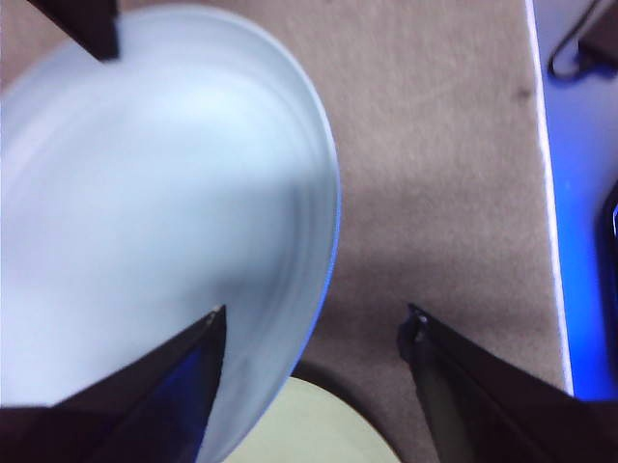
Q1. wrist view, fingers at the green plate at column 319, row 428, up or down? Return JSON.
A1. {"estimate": "down"}

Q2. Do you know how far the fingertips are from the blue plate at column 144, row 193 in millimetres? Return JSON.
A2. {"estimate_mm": 137}

